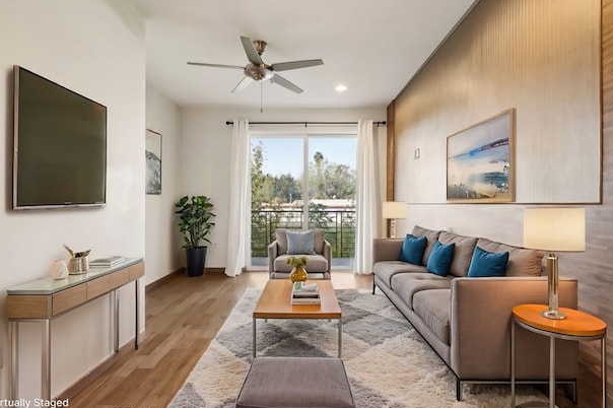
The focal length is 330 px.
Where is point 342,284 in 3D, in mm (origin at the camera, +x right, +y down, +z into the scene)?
(552, 1245, 5089)

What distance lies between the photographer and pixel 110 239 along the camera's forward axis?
2614mm

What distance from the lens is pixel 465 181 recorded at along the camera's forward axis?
11.1 ft

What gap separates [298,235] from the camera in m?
4.95

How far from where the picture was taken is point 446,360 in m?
2.19

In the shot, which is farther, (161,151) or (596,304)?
(161,151)

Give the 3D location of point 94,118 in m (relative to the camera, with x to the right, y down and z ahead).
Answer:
(-1.54, -0.62, 2.37)

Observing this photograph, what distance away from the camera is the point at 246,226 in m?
6.02

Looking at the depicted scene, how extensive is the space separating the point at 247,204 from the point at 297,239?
5.00 ft

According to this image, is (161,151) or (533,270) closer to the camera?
(533,270)

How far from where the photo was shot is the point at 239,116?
6060 mm

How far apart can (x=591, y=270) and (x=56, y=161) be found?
3.26 m

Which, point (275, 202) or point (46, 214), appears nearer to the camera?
point (46, 214)

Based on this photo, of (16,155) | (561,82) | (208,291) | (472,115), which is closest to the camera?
(16,155)

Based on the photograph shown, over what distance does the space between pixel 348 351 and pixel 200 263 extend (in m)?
3.67

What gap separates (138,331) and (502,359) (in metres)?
2.74

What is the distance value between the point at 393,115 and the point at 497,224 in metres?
3.41

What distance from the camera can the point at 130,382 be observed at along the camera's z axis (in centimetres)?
227

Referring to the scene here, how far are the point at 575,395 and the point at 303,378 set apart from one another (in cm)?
171

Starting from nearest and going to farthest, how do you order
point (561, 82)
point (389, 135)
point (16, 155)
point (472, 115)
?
1. point (16, 155)
2. point (561, 82)
3. point (472, 115)
4. point (389, 135)

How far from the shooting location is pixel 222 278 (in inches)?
218

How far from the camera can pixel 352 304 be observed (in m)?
3.99

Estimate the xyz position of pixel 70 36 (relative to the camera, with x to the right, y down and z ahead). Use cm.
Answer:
(-156, -111, 216)
